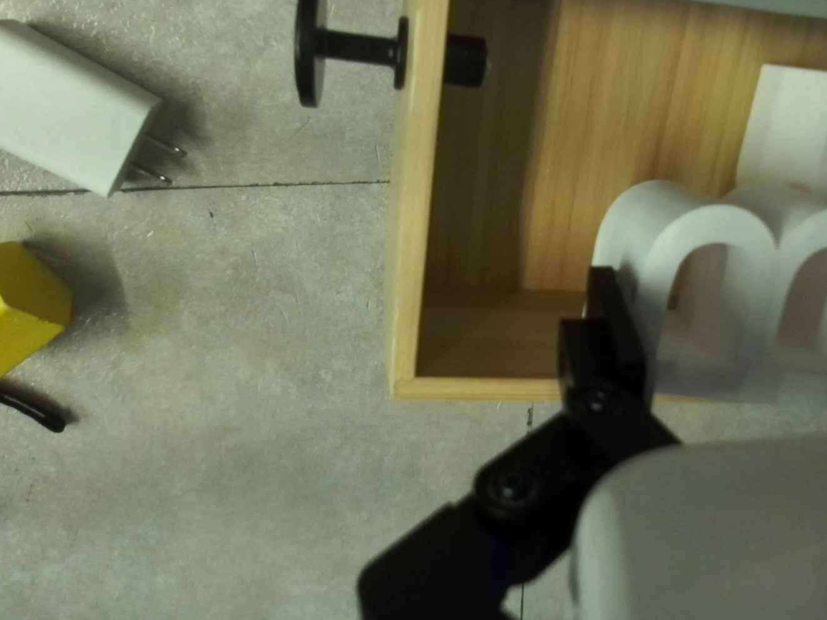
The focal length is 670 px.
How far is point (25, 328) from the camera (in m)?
0.243
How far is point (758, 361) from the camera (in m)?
0.159
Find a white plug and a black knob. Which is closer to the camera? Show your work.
White plug: pixel (47, 105), depth ≈ 22.6 cm
Black knob: pixel (321, 42), depth ≈ 15.3 cm
Depths: 15.3 < 22.6
Answer: black knob
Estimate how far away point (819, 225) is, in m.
0.149
